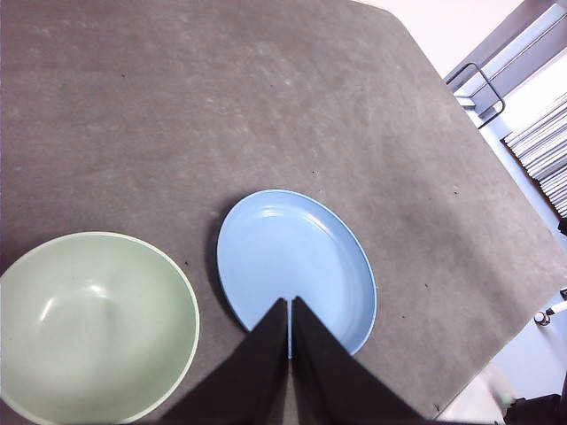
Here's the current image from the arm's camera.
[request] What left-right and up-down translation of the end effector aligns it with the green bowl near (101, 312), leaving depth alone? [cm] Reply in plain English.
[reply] Relative to where the gripper currently aims, the green bowl lies 15.5 centimeters to the left and 12.0 centimeters down.
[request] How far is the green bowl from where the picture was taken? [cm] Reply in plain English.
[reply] Seen from the camera, the green bowl lies at a depth of 32.9 centimeters.
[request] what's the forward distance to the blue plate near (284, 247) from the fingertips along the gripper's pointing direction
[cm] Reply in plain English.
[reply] Projected onto the approach axis, the distance from the fingertips to the blue plate comes to 30.5 centimeters.
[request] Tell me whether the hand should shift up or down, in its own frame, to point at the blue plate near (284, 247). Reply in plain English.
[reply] For pointing at the blue plate near (284, 247), the required vertical shift in the gripper's frame is down.
